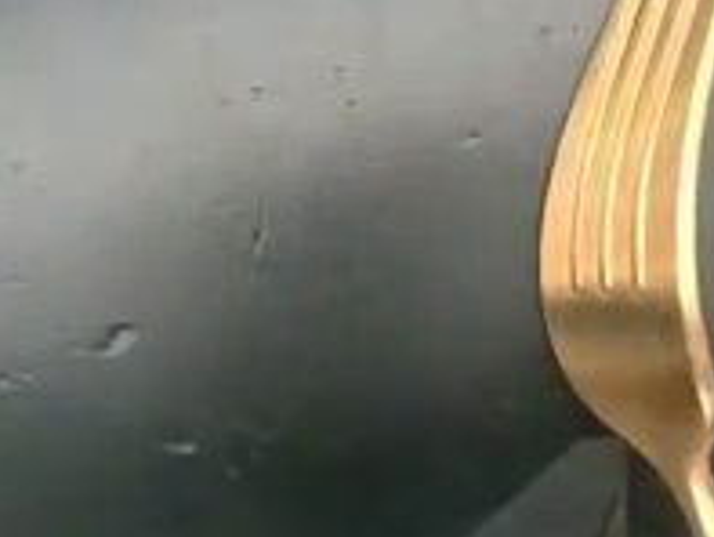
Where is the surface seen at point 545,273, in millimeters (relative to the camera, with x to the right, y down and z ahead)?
(21, 1, 126)

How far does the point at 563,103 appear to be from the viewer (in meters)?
0.126

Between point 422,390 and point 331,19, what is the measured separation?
0.131 ft

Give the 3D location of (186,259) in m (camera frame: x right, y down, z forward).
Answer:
(-0.016, -0.001, 0.127)

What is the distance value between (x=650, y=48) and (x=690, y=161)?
1.3 cm

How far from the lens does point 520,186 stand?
0.416 ft

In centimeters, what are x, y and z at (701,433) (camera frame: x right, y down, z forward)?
(3.7, 1.8, 12.3)

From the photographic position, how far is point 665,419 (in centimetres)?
12.4

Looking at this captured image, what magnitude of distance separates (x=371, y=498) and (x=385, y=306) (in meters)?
0.021

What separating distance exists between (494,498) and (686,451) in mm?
22

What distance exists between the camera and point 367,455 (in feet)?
0.419

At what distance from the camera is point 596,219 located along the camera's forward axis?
0.124m

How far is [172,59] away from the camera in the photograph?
0.126 m

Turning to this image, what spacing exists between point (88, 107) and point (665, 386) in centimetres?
6.5

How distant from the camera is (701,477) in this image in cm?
12.4

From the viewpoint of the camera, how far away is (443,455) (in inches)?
5.02

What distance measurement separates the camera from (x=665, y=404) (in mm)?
123
